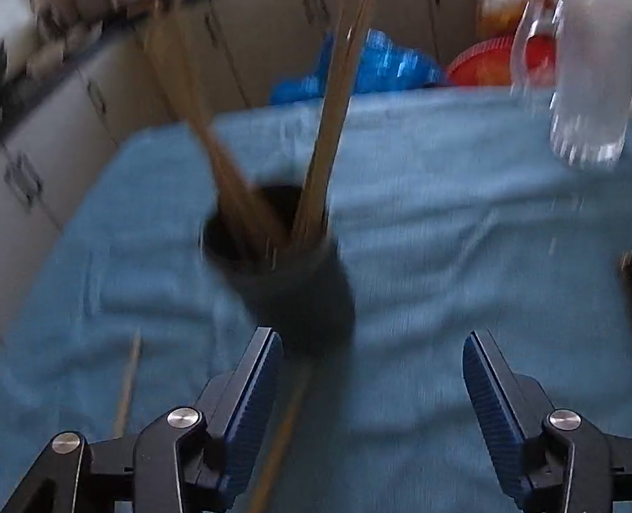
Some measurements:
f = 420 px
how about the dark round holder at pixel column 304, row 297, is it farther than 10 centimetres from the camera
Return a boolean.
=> True
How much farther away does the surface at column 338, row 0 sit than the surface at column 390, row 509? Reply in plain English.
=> The distance from the camera to the surface at column 338, row 0 exceeds that to the surface at column 390, row 509 by 96.3 centimetres.
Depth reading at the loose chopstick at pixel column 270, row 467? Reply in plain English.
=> The range from the camera to the loose chopstick at pixel column 270, row 467 is 24.5 centimetres.
